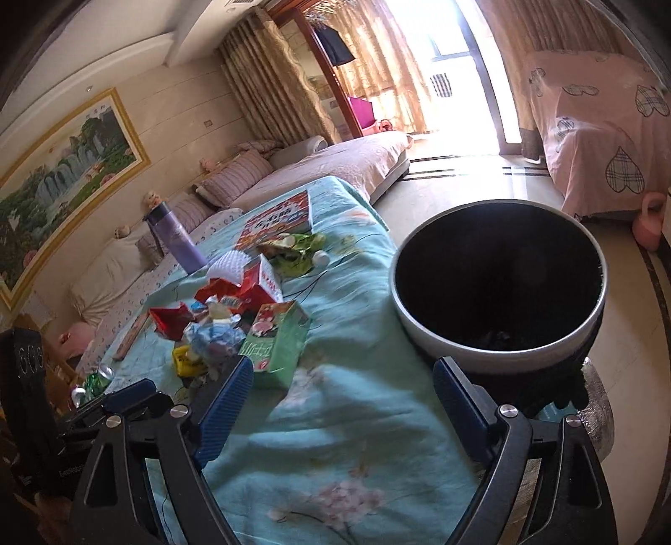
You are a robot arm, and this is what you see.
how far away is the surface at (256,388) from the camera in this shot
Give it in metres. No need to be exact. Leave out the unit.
0.2
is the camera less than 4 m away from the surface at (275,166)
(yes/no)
yes
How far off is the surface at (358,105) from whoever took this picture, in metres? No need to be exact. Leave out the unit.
2.7
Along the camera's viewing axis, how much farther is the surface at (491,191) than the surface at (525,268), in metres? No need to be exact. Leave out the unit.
1.0
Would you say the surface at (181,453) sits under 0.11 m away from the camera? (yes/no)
yes
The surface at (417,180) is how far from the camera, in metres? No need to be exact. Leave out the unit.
1.7
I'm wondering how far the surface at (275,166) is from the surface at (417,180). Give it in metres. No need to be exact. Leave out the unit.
1.4
